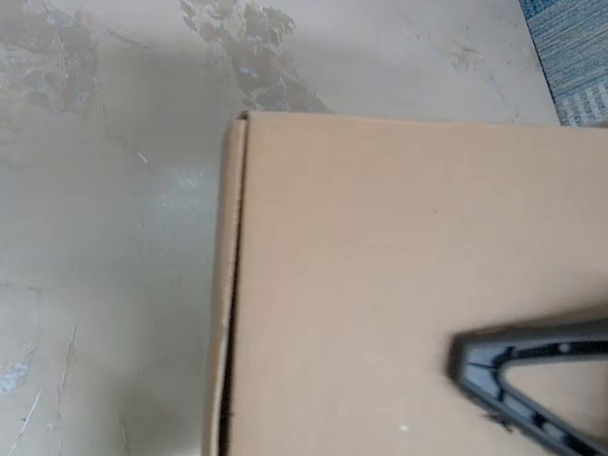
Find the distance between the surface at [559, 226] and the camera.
20.8 centimetres from the camera.
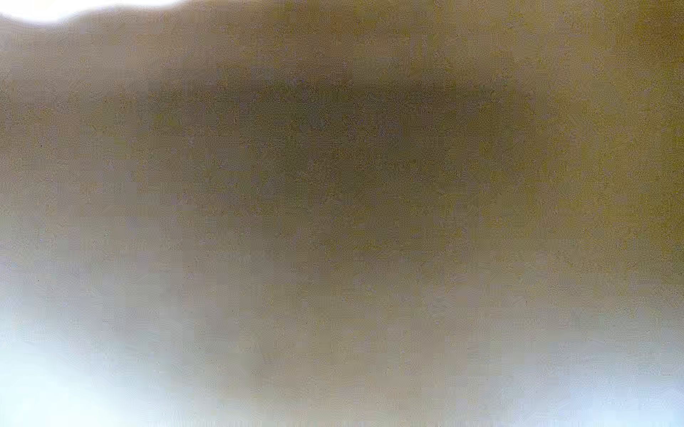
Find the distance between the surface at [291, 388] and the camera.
4.0 centimetres from the camera.
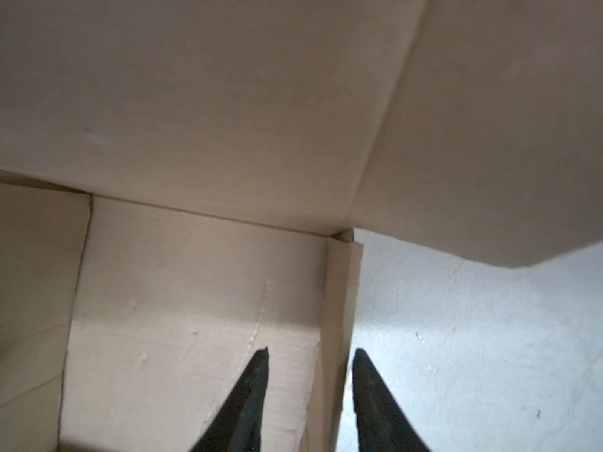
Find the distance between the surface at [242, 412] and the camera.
6.7 centimetres from the camera.
